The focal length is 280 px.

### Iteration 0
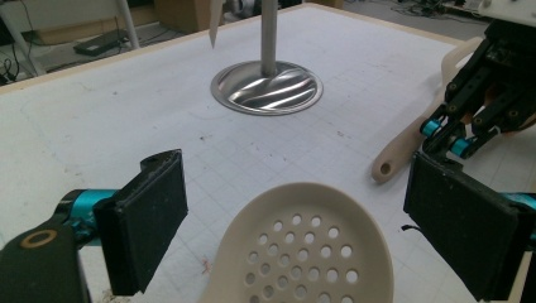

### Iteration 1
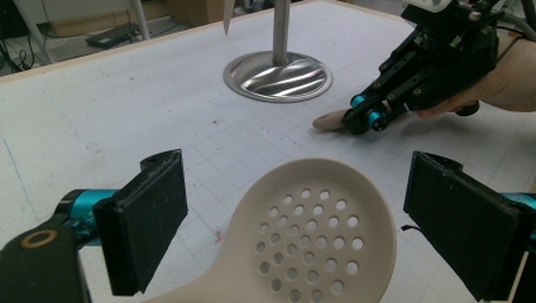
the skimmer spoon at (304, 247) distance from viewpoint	17 centimeters
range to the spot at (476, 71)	22 centimeters
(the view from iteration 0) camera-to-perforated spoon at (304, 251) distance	16 centimeters
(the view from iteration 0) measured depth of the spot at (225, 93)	34 centimeters
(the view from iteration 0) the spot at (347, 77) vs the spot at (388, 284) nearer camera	the spot at (388, 284)
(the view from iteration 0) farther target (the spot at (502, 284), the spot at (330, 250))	the spot at (330, 250)
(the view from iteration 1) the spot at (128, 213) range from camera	6 centimeters
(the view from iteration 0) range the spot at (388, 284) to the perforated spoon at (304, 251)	5 centimeters
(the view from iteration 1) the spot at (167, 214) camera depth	8 centimeters
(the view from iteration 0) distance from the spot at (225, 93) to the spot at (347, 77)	18 centimeters
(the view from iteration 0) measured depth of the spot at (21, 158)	26 centimeters
